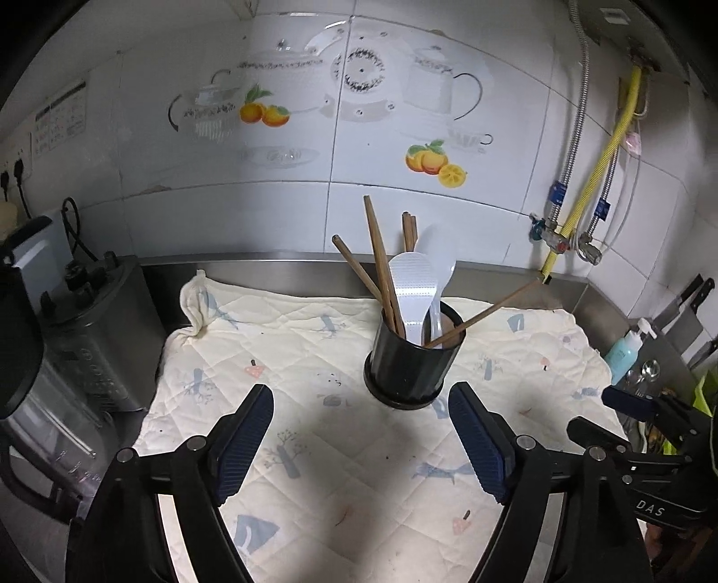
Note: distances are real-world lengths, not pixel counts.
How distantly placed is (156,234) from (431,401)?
0.474m

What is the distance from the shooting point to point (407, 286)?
32.5 cm

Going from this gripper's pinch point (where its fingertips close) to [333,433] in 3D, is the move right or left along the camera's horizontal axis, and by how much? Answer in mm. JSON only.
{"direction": "left", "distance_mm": 31}

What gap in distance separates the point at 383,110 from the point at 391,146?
5.3 centimetres

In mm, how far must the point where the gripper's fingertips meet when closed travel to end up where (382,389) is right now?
221

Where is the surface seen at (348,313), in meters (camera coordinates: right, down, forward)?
(-0.017, 0.004, 0.441)

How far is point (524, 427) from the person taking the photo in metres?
0.324

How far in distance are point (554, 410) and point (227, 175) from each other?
0.604 metres

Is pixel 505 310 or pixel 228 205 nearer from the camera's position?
pixel 228 205

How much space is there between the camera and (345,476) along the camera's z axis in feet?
0.855

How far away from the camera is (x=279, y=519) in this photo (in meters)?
0.210

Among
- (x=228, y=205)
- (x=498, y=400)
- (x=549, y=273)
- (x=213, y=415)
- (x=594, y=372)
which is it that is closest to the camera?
(x=213, y=415)

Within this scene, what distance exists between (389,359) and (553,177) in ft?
1.439

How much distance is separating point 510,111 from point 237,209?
17.07 inches

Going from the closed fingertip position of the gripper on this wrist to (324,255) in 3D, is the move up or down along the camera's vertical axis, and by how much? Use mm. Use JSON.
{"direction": "up", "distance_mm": 117}

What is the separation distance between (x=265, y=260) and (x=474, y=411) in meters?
0.349

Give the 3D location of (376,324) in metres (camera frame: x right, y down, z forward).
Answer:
(0.028, 0.021, 0.453)

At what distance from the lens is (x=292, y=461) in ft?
0.870

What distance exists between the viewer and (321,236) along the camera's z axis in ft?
1.290

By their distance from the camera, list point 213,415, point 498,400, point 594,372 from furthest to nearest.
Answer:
point 594,372 → point 498,400 → point 213,415

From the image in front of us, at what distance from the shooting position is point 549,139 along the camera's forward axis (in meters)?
0.319

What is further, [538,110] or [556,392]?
[556,392]

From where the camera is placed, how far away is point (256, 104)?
0.256 meters

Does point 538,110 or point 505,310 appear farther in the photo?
point 505,310

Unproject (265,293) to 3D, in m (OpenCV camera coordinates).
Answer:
(-0.141, -0.027, 0.400)

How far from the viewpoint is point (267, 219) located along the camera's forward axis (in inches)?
14.27

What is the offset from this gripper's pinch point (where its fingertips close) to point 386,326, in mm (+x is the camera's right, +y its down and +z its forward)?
(29, -18, 170)
